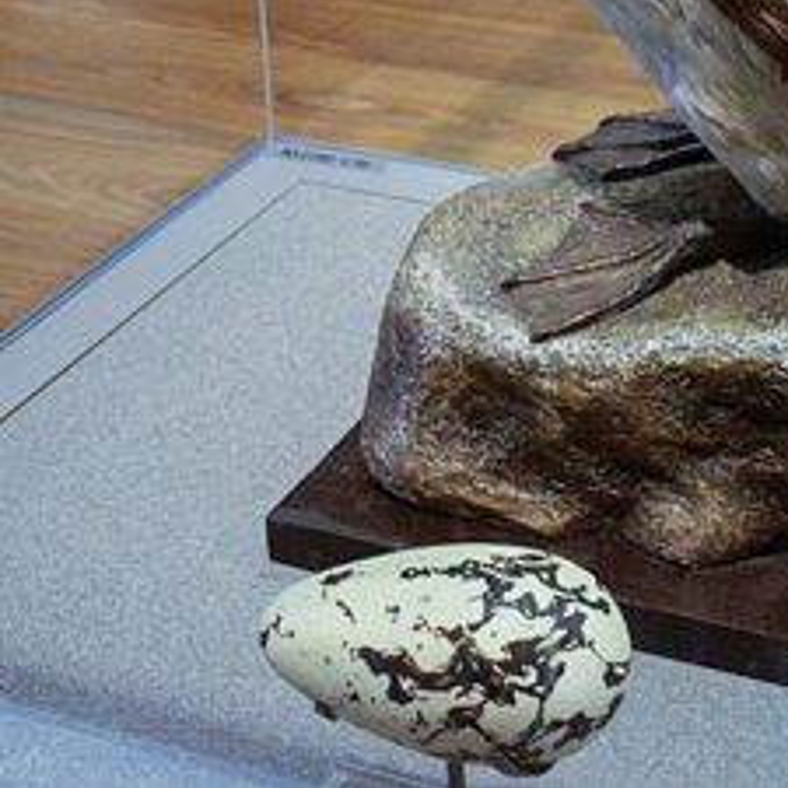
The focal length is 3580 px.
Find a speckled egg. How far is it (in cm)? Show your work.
Location: (457, 653)
Edges: (264, 628), (628, 670)
Span in pixels = sqrt((628 - 264)^2 + (670 - 628)^2) = 366 px
Physical span: about 13.1 cm
Depth = focal length * physical span / span in pixels = 3580 * 13.1 / 366 = 128.1 cm
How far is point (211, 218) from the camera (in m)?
2.033
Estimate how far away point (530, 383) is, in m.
1.552
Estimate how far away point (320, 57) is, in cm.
229.9
